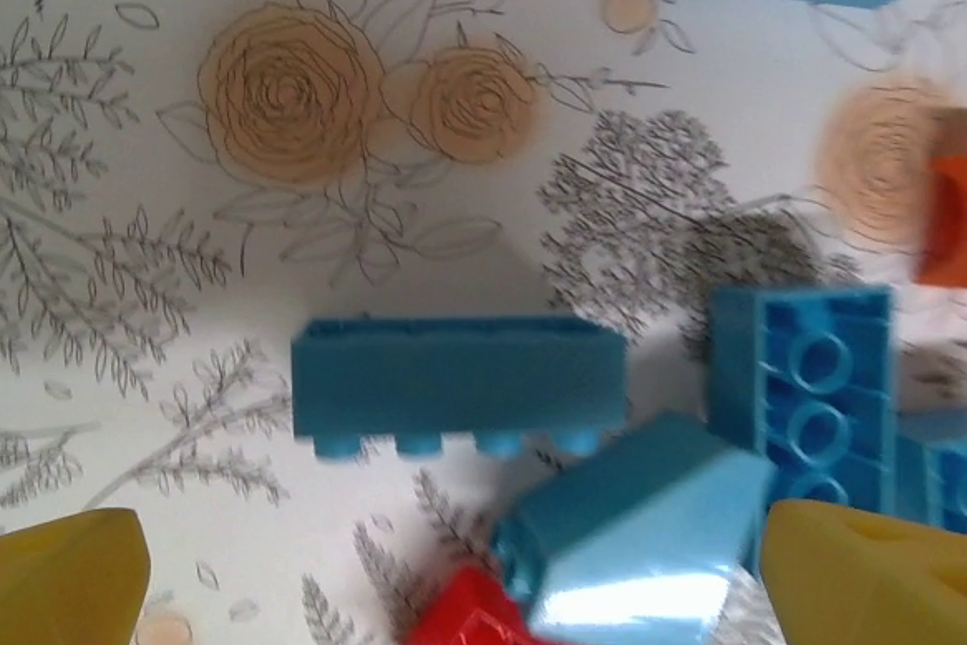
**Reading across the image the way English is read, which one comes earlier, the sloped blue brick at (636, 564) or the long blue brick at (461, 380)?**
the long blue brick

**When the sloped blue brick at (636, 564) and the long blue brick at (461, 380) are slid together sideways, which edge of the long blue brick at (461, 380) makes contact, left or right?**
right

